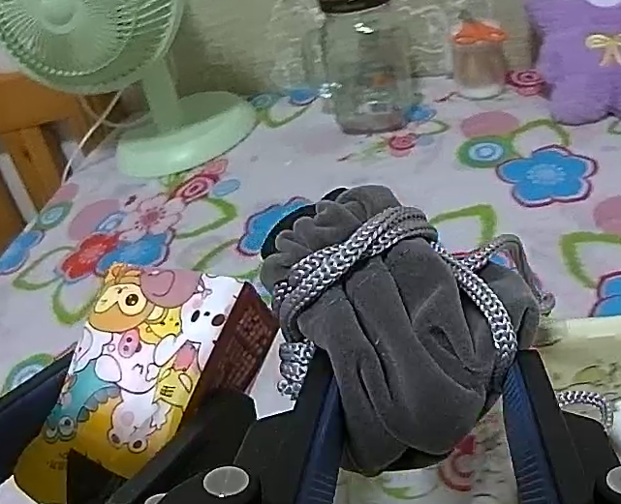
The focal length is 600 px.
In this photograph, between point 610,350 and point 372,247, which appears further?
point 610,350

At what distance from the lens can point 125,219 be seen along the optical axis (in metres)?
0.564

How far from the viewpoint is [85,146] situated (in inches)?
30.92

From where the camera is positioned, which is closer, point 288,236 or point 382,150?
point 288,236

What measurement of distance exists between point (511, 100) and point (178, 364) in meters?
0.529

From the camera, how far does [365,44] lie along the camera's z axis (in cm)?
52.9

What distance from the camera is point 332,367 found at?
0.113 meters

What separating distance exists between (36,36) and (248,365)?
47.7 centimetres

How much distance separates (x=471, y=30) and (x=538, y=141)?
0.137m

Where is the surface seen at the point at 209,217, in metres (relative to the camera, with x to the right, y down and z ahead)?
(-0.091, -0.030, 0.529)

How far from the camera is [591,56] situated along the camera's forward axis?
479mm

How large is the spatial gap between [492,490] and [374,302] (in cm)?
9.4

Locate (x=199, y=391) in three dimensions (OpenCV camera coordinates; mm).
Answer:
(-27, 33, 138)

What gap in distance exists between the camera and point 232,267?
463mm

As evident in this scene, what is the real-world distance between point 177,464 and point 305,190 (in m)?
0.421

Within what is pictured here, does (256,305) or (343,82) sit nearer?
(256,305)

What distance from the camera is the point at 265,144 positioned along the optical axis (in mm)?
621

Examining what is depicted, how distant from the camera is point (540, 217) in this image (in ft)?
1.375

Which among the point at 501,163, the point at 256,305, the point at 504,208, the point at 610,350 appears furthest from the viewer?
the point at 501,163

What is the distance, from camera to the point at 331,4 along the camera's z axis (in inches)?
20.19

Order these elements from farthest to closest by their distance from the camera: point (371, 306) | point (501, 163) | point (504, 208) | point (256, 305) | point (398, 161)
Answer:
point (398, 161)
point (501, 163)
point (504, 208)
point (256, 305)
point (371, 306)

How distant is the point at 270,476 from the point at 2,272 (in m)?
0.557

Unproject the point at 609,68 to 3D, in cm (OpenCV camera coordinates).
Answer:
(26.7, -16.8, 47.4)
